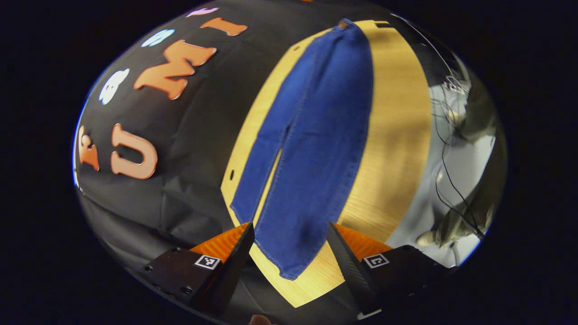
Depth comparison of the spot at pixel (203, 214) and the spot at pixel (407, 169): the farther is the spot at pixel (203, 214).
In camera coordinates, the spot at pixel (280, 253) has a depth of 26.8cm.
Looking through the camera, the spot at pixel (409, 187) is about 13.0cm away.
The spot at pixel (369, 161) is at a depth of 18.6cm.
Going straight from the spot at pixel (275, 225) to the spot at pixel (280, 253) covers 8.0cm.
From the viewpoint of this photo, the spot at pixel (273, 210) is 33.3cm away.
